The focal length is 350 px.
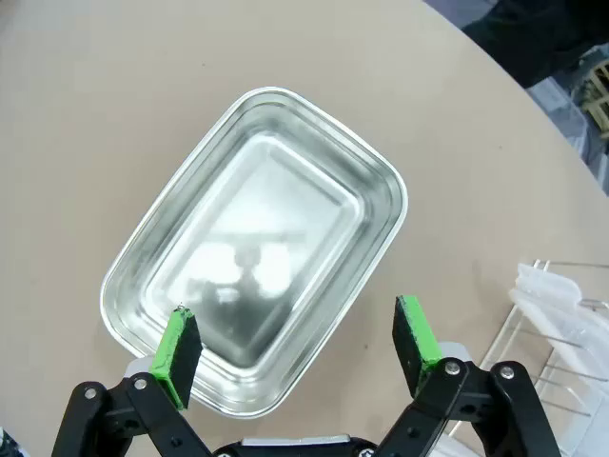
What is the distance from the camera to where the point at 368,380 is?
9.86 inches

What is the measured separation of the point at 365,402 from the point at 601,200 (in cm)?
39.0

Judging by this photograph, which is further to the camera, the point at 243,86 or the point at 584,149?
the point at 584,149

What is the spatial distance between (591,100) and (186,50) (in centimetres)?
213.0

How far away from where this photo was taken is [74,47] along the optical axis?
0.25 m

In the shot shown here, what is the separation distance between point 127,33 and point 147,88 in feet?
0.25

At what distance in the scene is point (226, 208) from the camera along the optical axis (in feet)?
0.81

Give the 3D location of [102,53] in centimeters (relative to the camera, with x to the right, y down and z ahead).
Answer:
(-19.2, -16.8, 25.0)

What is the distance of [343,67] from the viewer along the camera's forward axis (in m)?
0.28

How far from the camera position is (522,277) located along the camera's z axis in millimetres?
240

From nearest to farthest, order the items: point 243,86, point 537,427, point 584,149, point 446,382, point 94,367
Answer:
1. point 537,427
2. point 446,382
3. point 94,367
4. point 243,86
5. point 584,149

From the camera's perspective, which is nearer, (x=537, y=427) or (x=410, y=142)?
(x=537, y=427)

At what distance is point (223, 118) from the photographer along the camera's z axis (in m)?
0.21

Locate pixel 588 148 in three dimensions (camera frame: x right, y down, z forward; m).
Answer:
(1.468, -0.452, 1.342)

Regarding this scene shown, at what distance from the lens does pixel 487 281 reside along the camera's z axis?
0.919ft

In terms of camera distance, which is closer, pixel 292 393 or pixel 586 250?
pixel 292 393

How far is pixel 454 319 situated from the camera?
0.27 m

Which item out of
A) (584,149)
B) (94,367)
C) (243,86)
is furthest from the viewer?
(584,149)

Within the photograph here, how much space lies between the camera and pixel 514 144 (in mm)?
307

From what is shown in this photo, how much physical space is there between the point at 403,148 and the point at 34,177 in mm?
320

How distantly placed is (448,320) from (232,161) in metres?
0.22

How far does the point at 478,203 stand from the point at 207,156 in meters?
0.23

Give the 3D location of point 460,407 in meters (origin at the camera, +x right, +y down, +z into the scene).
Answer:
(0.045, 0.051, 0.086)
